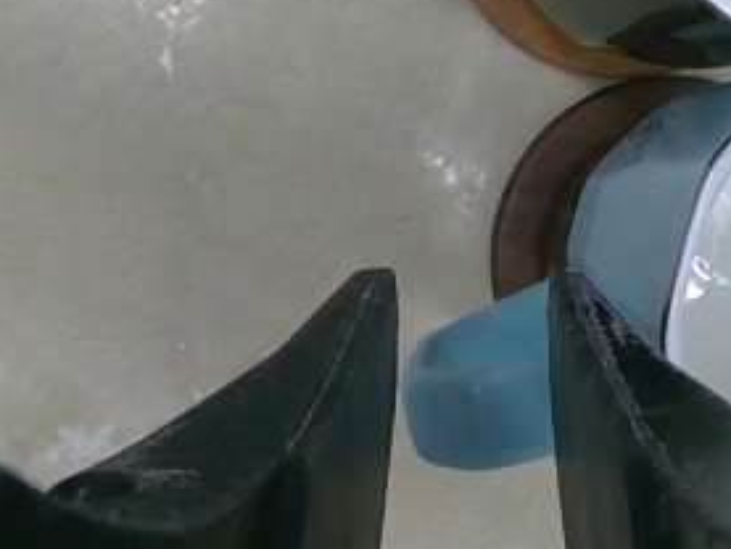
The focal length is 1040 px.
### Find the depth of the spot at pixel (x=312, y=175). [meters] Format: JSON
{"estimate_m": 0.256}

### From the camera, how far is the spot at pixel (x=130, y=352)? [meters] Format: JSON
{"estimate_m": 0.261}

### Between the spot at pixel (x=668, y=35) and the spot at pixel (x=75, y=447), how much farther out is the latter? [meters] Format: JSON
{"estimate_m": 0.098}

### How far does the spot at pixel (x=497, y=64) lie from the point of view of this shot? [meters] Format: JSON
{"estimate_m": 0.253}

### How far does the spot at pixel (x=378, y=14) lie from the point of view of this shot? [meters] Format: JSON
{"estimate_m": 0.251}

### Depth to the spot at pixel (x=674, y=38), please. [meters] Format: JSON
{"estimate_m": 0.167}

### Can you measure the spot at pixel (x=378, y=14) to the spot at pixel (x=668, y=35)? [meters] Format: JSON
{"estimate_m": 0.100}

